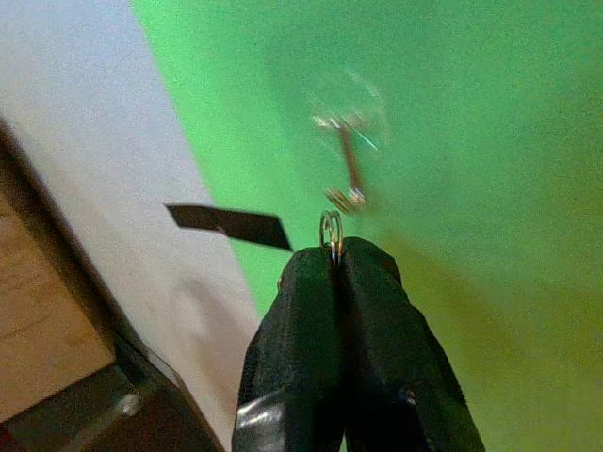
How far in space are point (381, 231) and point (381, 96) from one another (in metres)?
0.037

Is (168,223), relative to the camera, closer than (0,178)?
Yes

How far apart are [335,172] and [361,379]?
6.2 centimetres

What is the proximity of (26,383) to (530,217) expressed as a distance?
66.4 centimetres

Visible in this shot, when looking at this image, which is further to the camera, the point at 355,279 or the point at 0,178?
the point at 0,178

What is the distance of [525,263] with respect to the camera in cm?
8.4

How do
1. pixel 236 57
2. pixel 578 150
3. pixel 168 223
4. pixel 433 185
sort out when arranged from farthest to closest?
pixel 168 223 → pixel 236 57 → pixel 433 185 → pixel 578 150

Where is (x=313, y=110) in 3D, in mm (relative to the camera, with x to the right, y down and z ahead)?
(3, -31, 105)

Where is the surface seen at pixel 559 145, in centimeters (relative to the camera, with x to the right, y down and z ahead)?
(4.7, -1.4, 6.9)

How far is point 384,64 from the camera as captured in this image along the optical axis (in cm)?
8.5

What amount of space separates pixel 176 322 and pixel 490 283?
1.098 feet

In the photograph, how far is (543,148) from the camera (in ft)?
0.234

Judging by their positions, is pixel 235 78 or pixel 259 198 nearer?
pixel 235 78

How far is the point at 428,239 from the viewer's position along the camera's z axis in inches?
3.85

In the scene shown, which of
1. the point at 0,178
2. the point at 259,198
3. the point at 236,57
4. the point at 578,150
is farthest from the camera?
the point at 0,178

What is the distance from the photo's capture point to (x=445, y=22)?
2.84 inches

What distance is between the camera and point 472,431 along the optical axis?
0.059 meters

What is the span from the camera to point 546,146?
2.78 inches

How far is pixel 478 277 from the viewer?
0.307 ft

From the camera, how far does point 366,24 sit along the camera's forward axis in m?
0.083

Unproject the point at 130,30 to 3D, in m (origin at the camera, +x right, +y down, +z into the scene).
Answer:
(-0.073, -0.082, 0.162)

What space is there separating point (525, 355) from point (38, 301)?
0.586 meters
